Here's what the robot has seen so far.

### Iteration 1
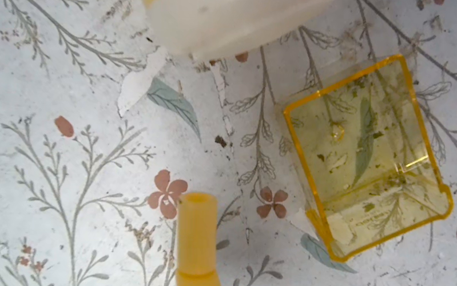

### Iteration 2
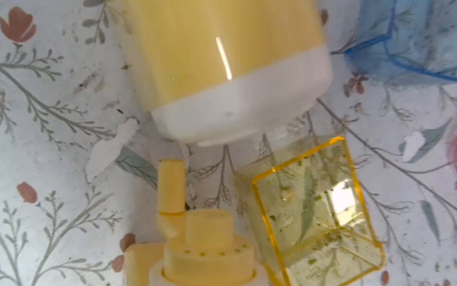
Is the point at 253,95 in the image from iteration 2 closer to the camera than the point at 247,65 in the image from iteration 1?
yes
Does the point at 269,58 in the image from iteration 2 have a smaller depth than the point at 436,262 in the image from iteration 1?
yes
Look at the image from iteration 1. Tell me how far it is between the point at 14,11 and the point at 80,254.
0.097 metres
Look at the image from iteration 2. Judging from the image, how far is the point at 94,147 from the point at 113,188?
0.018 metres
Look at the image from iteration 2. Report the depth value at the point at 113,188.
0.164 metres
